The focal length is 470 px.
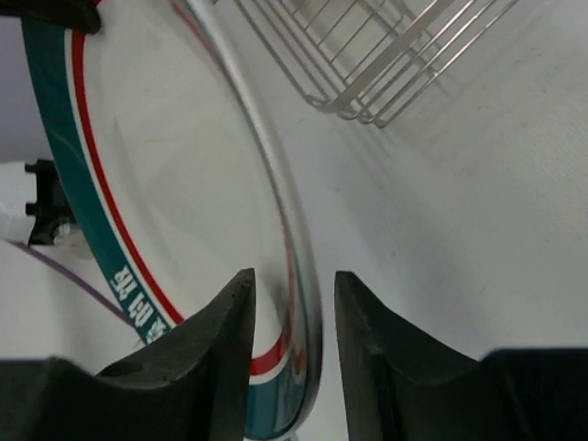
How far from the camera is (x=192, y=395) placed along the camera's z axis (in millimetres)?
56

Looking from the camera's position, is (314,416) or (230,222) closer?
(230,222)

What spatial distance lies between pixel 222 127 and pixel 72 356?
593mm

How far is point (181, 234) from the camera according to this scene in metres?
0.21

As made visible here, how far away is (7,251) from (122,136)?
763mm

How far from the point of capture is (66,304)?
67.5 cm

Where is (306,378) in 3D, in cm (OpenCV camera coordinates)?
(0.4, 4.5, 13.3)

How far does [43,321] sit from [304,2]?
23.19 inches

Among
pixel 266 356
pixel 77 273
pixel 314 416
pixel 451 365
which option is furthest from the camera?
pixel 77 273

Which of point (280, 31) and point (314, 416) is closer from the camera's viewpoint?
point (314, 416)

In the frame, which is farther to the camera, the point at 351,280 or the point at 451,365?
the point at 351,280

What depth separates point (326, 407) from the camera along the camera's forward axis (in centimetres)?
40.4

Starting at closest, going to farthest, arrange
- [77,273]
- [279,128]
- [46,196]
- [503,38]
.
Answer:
[503,38], [46,196], [279,128], [77,273]

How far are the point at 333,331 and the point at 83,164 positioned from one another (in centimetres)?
26.7

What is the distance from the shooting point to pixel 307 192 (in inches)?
18.22

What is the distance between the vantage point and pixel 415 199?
392mm

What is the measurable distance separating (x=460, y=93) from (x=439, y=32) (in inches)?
2.51

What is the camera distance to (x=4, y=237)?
17.24 inches

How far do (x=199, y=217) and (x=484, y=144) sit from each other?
264 millimetres

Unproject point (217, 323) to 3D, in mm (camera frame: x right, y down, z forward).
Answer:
(-16, 21, 98)

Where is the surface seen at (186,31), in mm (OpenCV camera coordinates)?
(-35, -62, 152)

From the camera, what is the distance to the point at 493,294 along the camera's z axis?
340mm

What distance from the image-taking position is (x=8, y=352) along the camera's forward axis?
0.75 m
